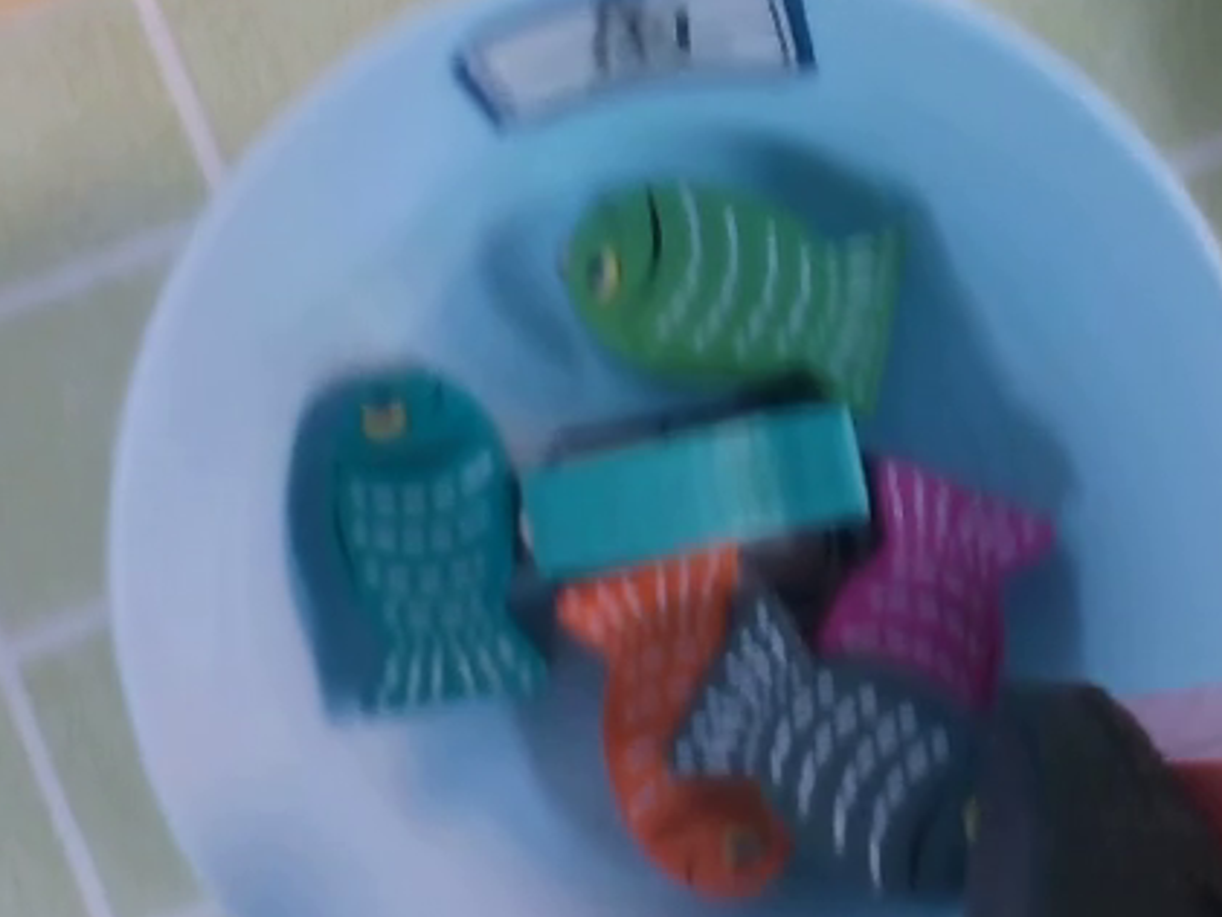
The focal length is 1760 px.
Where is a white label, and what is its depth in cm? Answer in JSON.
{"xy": [634, 33], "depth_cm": 19.2}
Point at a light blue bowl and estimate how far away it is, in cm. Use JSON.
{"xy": [1063, 288], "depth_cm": 19.9}
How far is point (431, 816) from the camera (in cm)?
21.4
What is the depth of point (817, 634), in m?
0.205
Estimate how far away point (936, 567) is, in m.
0.208
